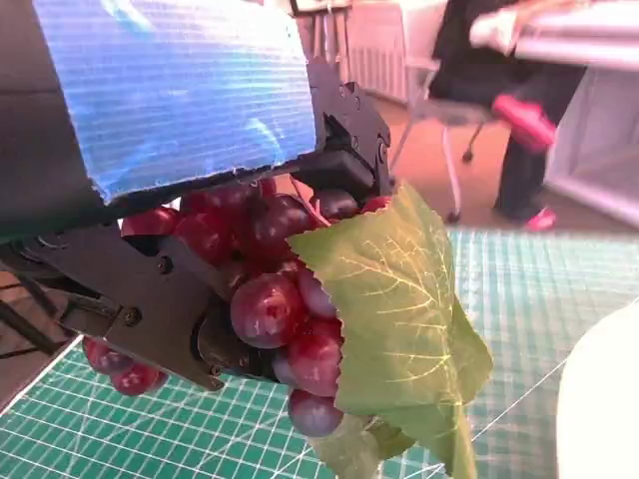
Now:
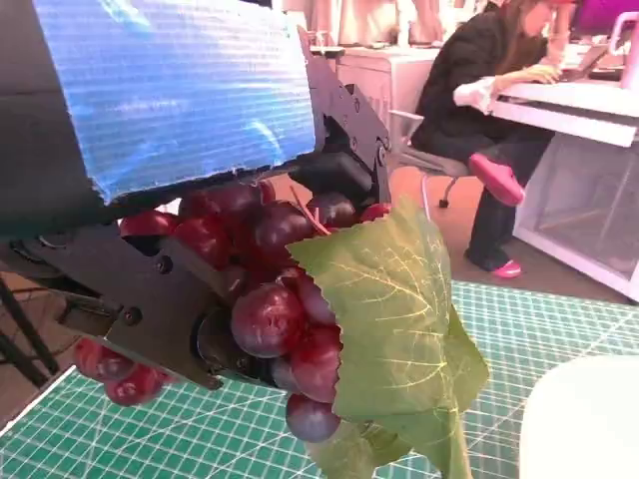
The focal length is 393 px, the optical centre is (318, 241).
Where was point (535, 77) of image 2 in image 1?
[563, 3]
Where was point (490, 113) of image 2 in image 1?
[512, 52]
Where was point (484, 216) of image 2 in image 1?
[512, 164]
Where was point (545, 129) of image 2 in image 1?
[576, 63]
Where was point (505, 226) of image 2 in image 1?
[535, 173]
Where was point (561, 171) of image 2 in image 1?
[597, 108]
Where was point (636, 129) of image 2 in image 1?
out of view
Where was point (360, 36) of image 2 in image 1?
out of view
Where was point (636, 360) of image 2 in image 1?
out of view
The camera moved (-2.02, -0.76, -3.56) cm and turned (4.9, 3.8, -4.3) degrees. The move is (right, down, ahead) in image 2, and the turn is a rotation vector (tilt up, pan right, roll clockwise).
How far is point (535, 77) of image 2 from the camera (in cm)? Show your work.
In image 1: (563, 3)
Lens distortion: small
Without the rotation = (563, 3) rotated by (-4.9, -3.8, 4.3) degrees = (533, 71)
Parallax in y = 71 - 77 = -6 px, too small to triangulate
Depth: about 151.2 cm
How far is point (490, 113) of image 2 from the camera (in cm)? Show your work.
In image 1: (512, 52)
Lens distortion: small
Without the rotation = (512, 52) rotated by (-4.9, -3.8, 4.3) degrees = (486, 110)
Parallax in x = 486 - 490 = -4 px, too small to triangulate
Depth: about 158.8 cm
